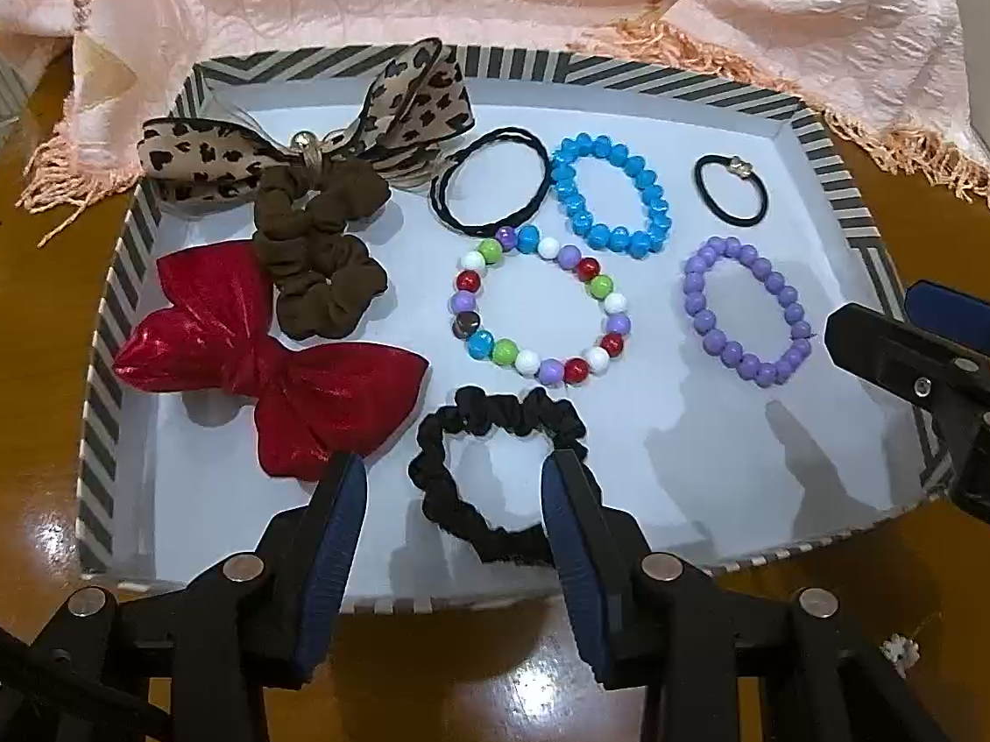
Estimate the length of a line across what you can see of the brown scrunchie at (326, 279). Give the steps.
True size ≈ 4.3 cm
Edges: (253, 246), (367, 251)
Apparent size = sqrt((367 - 253)^2 + (251 - 246)^2) = 114 px
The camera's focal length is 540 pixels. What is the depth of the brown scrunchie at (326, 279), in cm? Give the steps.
Distance from the camera = focal length * true size / apparent size = 540 * 4.3 / 114 = 20.4 cm
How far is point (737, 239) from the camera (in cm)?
22.4
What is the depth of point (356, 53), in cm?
22.4
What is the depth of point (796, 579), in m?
0.167
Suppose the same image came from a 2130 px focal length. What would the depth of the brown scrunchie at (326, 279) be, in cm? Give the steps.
Distance from the camera = focal length * true size / apparent size = 2130 * 4.3 / 114 = 80.3 cm
